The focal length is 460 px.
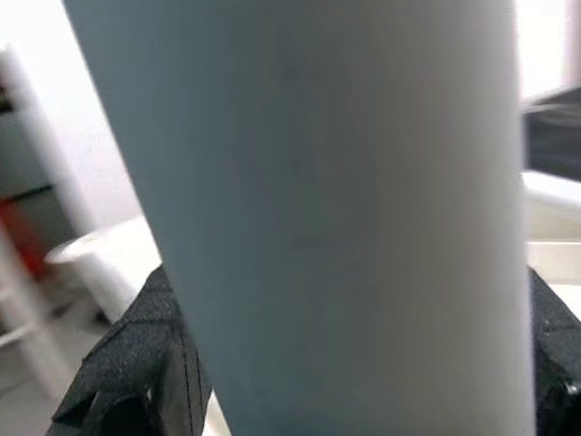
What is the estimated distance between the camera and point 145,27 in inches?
1.88

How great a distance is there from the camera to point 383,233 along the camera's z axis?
0.051 m

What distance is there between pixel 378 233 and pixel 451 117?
15 mm

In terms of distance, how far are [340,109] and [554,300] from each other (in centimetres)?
5.3

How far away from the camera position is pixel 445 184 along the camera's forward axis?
5.1 cm

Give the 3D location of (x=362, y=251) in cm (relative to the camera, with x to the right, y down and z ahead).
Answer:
(0.8, 0.4, 5.1)

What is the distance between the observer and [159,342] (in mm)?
67

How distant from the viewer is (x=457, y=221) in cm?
5.2

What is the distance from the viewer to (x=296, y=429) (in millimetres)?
60

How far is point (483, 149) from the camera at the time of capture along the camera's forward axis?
0.169 ft

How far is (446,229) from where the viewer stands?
5.2 centimetres

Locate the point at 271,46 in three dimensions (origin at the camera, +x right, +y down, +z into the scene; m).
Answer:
(-0.002, -0.017, 0.045)

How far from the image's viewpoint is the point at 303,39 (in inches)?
1.78

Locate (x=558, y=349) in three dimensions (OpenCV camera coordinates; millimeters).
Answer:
(38, 19, 65)
